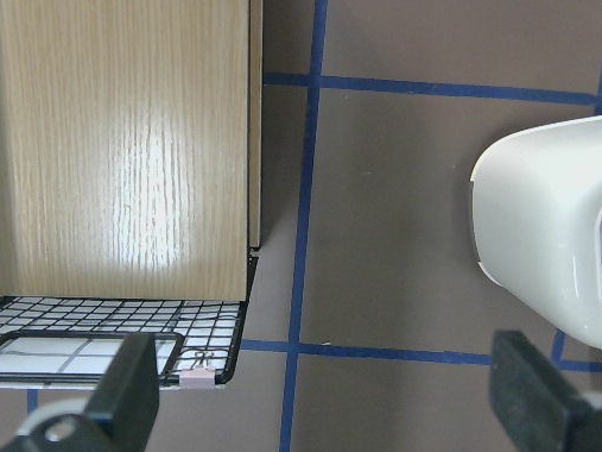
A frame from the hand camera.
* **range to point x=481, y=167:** 0.465 m
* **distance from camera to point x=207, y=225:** 0.435 m
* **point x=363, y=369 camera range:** 0.499 m
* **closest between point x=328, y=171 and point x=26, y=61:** Point x=26, y=61
